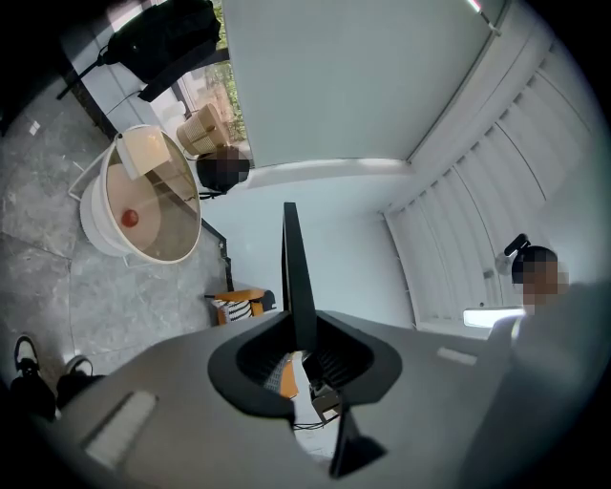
Looking through the camera, the spot at pixel (432,310) is about 156 cm away.
The spot at pixel (283,194) appears at a camera distance of 125 cm.
When the spot at pixel (380,214) and the spot at pixel (421,183) are compared by distance to the camera, the closer is the spot at pixel (421,183).
The camera is separated from the spot at pixel (375,218) by 216 cm.
The spot at pixel (338,151) lies at roughly 113 cm from the camera.
The spot at pixel (410,199) is at a depth of 172 cm.
The real-world distance between the spot at pixel (338,151) and the spot at pixel (432,310) is approximately 241 cm.
